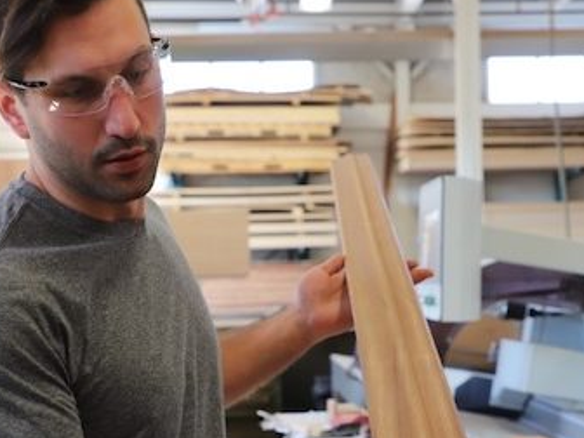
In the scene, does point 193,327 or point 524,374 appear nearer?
point 193,327

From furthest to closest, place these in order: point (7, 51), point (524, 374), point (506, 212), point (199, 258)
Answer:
point (506, 212) → point (199, 258) → point (524, 374) → point (7, 51)

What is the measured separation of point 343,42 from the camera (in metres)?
6.59

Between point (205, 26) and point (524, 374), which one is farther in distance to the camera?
point (205, 26)

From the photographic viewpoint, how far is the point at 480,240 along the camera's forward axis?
6.38 feet

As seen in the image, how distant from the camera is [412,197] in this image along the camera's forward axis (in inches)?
297

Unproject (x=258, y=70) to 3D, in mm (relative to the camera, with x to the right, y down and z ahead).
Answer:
(-285, -1282, 8424)

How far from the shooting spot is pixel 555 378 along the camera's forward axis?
2.33 meters

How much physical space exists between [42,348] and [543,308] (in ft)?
6.67

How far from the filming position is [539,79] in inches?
330

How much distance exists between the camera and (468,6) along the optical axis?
5474 millimetres

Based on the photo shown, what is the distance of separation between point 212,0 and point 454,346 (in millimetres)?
5207

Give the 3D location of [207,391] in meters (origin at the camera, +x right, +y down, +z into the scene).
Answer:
(-0.10, 0.20, 1.10)

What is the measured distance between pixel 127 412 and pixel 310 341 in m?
0.38

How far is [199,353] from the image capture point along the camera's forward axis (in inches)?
43.1

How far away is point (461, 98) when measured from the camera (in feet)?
17.9

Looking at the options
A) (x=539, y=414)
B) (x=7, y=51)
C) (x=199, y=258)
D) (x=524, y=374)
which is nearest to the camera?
(x=7, y=51)

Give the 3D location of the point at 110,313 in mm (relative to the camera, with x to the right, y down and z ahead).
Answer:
(-179, 95, 960)

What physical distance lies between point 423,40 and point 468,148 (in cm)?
149

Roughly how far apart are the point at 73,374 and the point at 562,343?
78.6 inches

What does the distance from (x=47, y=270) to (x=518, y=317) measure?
7.53 feet

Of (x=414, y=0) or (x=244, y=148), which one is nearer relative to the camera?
(x=244, y=148)

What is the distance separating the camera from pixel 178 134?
672cm
